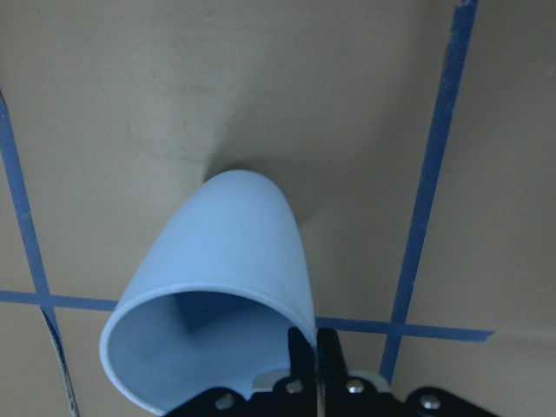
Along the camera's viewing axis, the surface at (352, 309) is 28.1 centimetres out.
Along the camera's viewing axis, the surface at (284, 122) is 22.4 centimetres out.
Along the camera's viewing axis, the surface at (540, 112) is 21.3 centimetres out.
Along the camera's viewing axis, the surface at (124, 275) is 28.2 centimetres out.
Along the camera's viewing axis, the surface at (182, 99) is 22.2 centimetres out.
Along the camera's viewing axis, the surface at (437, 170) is 23.2 centimetres out.
